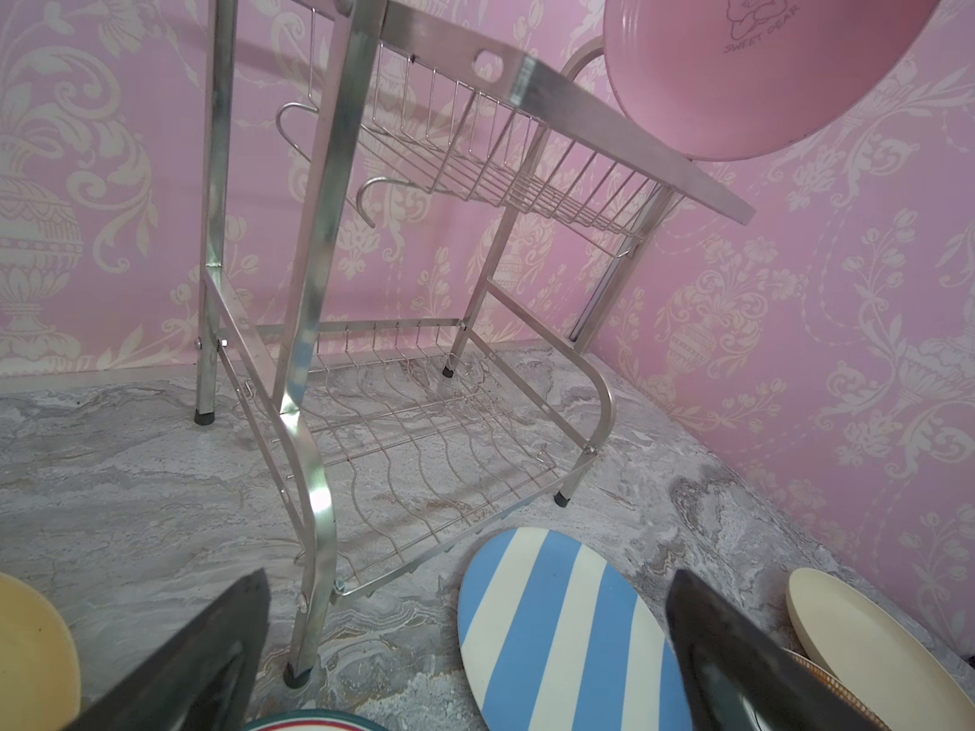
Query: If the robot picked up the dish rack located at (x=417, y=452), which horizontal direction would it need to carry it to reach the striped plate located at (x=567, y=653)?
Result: Right.
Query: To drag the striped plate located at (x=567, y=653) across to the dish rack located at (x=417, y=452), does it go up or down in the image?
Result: Up.
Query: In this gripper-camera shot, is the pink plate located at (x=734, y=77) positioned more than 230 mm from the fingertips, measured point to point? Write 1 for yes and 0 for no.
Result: 1
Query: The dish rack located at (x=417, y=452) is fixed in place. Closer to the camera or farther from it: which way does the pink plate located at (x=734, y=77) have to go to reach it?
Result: Farther.
